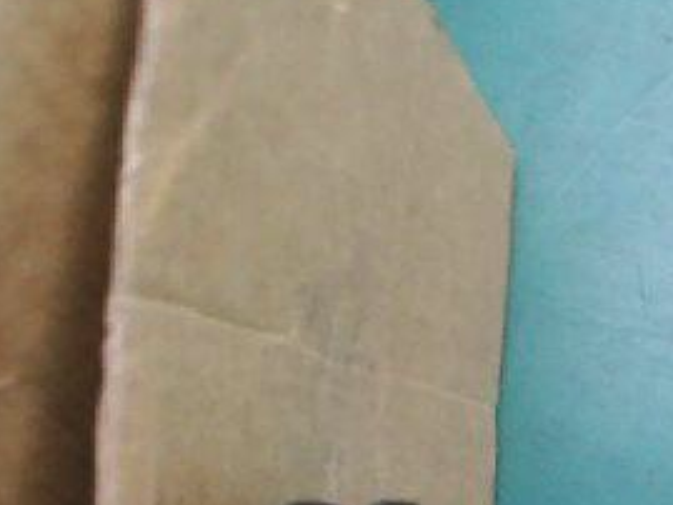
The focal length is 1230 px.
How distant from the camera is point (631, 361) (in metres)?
0.265

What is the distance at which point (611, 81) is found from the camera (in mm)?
276

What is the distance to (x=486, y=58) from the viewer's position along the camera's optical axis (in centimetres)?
28.4

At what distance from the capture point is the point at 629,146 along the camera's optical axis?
0.273m

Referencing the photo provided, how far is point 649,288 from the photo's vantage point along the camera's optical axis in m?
0.267

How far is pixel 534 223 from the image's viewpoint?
27.5 centimetres

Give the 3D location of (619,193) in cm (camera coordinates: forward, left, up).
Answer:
(27.2, -6.2, 1.3)

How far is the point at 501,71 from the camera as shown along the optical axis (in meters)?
0.283

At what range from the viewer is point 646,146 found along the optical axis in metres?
0.272

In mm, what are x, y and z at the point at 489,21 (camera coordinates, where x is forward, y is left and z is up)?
(285, -35, 53)

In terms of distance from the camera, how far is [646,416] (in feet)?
0.863
